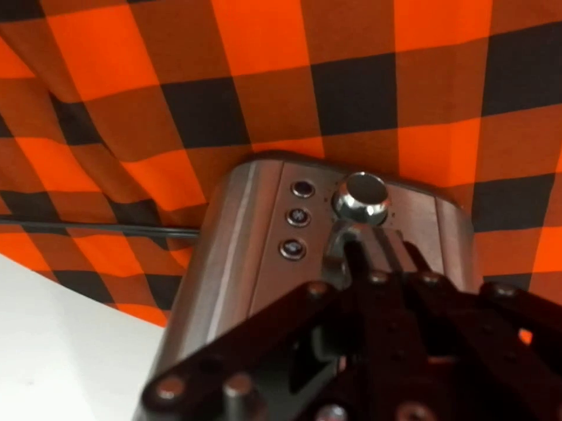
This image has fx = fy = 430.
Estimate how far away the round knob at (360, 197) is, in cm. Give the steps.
True size: about 2.2 cm
Edges: (337, 193), (387, 202)
Apparent size = sqrt((387 - 337)^2 + (202 - 193)^2) = 51 px
Depth = focal length * true size / apparent size = 430 * 2.2 / 51 = 18.5 cm
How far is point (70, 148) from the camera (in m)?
0.255
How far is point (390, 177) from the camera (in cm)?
22.0
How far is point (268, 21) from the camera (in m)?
0.190
